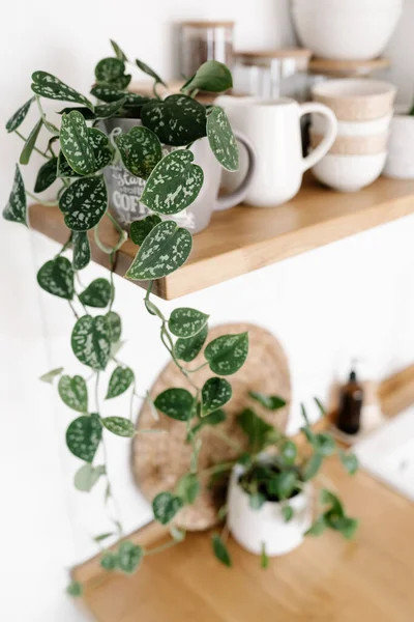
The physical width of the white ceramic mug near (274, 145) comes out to 105 millimeters.
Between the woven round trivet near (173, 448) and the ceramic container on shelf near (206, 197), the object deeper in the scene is the woven round trivet.
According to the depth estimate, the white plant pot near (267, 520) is 1132 millimeters from the camera.
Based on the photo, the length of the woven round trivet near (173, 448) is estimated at 278 millimeters.
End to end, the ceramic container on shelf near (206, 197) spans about 130 millimeters.
